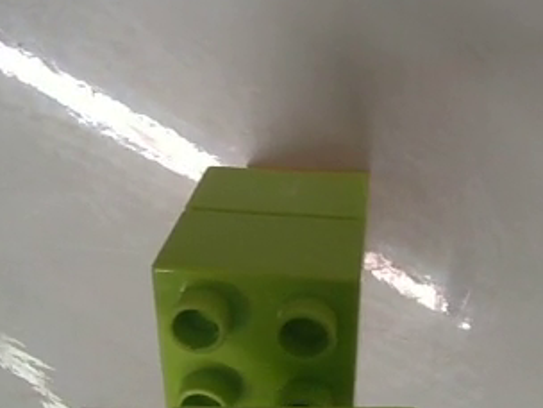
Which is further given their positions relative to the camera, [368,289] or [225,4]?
[368,289]

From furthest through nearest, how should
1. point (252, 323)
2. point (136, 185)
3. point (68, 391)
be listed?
point (68, 391)
point (136, 185)
point (252, 323)

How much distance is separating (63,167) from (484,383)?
5.20 inches

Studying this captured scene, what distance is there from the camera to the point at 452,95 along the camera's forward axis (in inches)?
6.47

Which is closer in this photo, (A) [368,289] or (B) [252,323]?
(B) [252,323]

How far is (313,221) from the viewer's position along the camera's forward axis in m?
0.119

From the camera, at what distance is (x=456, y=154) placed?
17.0cm

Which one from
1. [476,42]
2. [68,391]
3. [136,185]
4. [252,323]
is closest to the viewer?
[252,323]

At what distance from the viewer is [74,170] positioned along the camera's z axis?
189mm

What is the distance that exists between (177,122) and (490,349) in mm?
105

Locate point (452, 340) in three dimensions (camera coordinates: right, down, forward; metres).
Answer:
(0.050, 0.038, 0.194)

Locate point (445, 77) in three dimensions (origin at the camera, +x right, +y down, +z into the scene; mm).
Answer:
(40, -29, 163)

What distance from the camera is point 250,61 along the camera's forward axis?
168mm

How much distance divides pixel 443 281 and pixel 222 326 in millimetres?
97

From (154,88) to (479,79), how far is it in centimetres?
7.8

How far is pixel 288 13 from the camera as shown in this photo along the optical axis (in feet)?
0.532

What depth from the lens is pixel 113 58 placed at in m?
0.173

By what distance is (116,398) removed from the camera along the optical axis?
0.222 m

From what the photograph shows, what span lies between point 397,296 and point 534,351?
41 mm

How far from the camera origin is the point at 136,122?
18.0 centimetres

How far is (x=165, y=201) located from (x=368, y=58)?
0.066 m

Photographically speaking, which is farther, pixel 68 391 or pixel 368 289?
pixel 68 391

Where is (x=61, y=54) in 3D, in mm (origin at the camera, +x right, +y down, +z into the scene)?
(-52, -37, 175)
